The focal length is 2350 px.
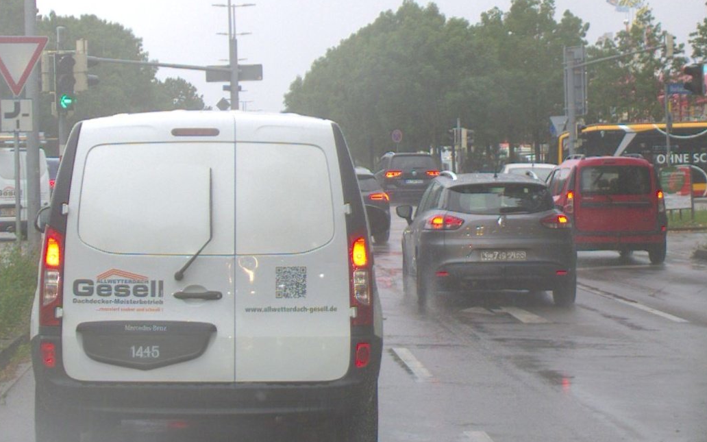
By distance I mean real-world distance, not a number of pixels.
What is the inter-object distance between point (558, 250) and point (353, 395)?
1372cm

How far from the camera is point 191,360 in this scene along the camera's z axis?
11.1m

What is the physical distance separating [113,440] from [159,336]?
0.56 m

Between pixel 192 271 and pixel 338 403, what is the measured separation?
3.03 feet

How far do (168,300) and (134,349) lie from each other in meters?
0.28

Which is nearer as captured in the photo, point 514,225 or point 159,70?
point 159,70

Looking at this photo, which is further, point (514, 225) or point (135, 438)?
point (514, 225)

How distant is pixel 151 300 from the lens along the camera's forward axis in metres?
11.0

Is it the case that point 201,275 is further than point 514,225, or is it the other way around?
point 514,225

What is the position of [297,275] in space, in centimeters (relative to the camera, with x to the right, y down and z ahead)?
(-26, 26, 1106)

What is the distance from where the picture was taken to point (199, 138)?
11.1m

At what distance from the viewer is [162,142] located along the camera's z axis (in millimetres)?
11092

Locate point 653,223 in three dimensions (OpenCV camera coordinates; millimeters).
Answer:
(4468, 39, 35228)

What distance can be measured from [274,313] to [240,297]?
18 cm

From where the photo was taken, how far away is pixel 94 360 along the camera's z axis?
11028 mm

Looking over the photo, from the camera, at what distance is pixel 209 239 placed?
11020 mm

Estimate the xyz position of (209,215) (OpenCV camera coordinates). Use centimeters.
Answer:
(-67, -2, 1105)

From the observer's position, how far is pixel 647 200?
116ft

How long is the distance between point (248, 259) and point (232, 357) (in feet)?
1.52

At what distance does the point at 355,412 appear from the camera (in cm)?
1110

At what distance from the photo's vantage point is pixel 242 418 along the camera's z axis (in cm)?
1096
